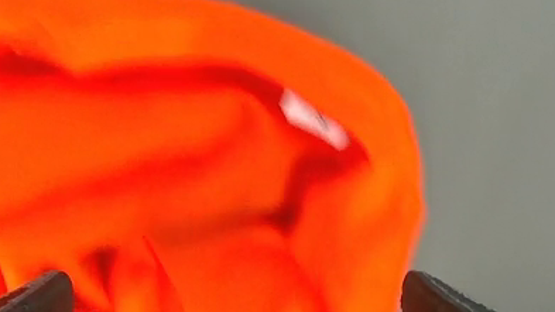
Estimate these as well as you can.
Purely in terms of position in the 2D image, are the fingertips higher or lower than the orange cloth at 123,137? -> lower
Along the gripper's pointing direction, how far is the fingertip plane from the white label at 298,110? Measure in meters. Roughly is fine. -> 0.08 m
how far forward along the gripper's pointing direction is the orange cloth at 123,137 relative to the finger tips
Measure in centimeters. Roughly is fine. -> 6 cm
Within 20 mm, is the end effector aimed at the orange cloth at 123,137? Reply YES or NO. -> NO
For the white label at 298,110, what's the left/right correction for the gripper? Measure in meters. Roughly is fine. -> 0.02 m right
